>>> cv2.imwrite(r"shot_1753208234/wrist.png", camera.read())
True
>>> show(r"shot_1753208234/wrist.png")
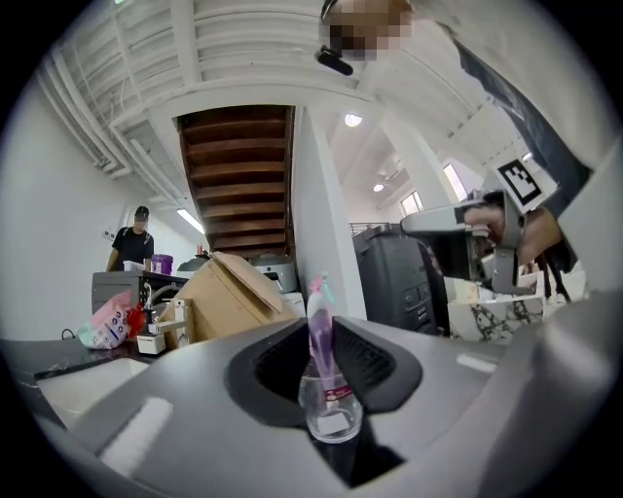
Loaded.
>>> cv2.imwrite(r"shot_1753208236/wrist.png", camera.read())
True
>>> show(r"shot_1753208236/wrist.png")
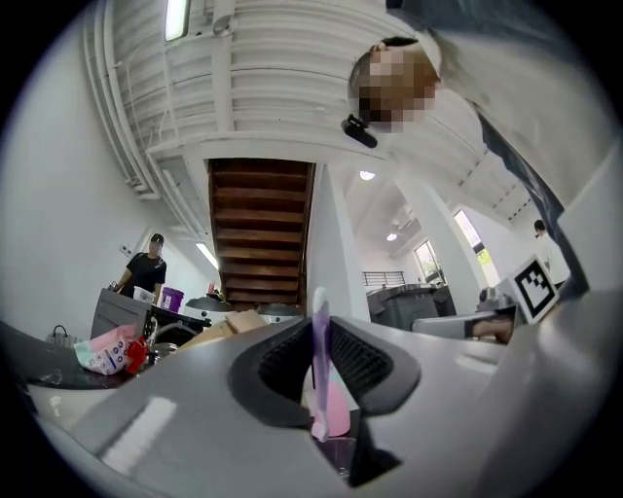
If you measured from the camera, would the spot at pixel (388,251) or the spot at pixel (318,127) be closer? The spot at pixel (318,127)
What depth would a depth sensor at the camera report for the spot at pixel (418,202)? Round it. 121 centimeters
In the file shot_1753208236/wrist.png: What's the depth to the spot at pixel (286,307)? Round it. 142 centimeters
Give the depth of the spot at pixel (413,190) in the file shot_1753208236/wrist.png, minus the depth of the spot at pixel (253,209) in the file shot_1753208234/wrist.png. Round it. -61 centimeters
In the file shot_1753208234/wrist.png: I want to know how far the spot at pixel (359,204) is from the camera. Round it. 592 centimeters
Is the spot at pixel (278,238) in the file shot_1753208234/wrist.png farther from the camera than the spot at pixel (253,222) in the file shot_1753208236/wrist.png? Yes
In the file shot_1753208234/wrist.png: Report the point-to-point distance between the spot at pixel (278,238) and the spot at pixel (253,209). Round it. 64 centimeters
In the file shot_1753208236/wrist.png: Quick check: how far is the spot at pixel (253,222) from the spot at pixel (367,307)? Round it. 163 centimeters
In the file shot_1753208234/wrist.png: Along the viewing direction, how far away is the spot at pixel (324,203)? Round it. 89 centimeters
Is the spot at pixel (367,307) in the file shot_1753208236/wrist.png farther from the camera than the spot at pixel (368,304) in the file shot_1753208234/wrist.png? No
